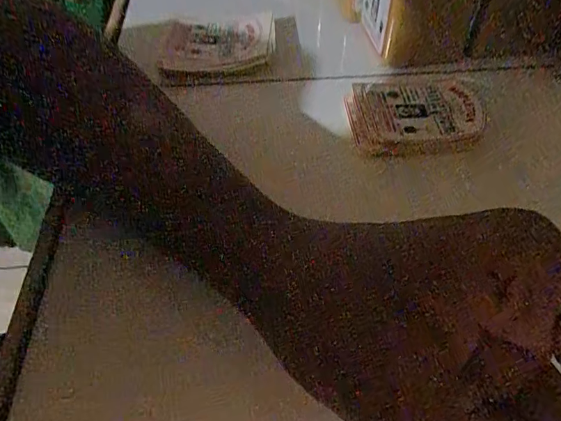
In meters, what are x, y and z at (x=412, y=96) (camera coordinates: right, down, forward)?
(0.084, -0.072, 0.278)

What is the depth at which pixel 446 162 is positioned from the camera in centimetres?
26.9

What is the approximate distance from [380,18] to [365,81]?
0.144 feet

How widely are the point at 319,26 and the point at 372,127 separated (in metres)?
0.150

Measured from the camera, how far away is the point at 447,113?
0.876ft

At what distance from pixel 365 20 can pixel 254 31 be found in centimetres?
8.1

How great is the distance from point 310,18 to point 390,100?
0.379ft

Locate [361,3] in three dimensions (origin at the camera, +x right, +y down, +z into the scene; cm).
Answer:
(5.9, -15.1, 31.9)

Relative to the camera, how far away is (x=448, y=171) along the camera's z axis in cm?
27.3

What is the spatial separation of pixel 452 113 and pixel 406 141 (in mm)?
35

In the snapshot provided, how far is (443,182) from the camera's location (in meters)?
0.279

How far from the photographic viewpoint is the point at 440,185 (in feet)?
0.920

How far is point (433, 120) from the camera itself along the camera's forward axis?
265 mm

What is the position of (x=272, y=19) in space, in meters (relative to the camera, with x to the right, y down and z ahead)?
(-0.006, -0.139, 0.320)

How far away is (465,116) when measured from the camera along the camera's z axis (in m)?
0.264

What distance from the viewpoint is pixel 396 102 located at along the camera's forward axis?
0.273 metres

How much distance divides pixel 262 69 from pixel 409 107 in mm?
111

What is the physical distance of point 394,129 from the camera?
262 mm
